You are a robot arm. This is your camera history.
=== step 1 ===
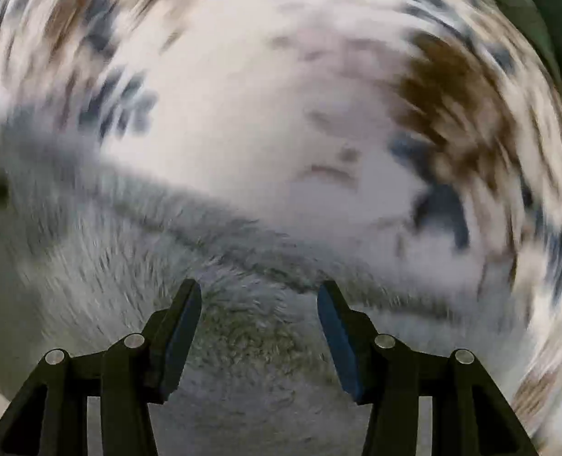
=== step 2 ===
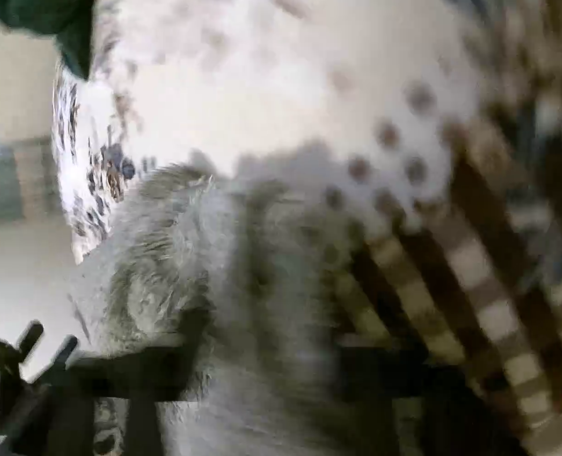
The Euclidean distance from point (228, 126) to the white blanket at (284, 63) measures 66 mm.
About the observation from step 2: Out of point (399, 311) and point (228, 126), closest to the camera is point (399, 311).
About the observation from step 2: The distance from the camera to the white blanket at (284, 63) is 158 mm.
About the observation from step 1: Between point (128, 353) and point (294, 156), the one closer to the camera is point (128, 353).
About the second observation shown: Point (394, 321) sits 147 mm from the camera.
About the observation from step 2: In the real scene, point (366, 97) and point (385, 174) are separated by 40 mm, point to point.
